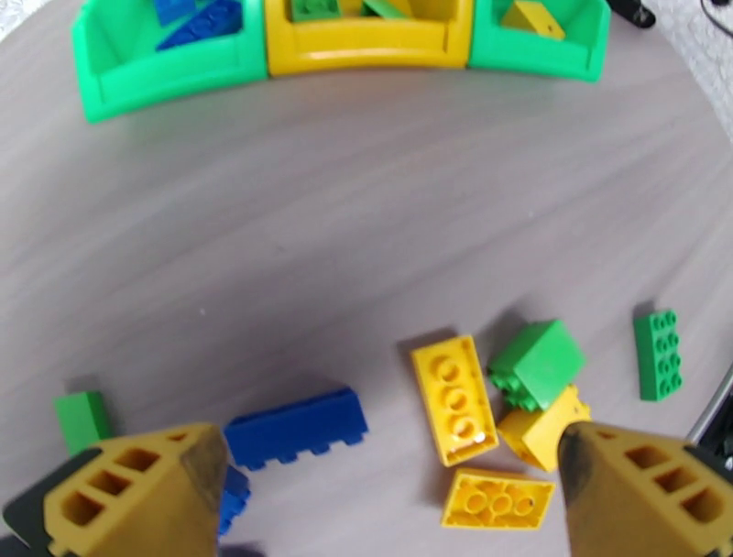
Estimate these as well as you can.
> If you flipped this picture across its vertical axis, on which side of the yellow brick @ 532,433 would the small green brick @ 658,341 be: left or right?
left
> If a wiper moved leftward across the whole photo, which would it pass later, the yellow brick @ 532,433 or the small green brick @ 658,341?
the yellow brick
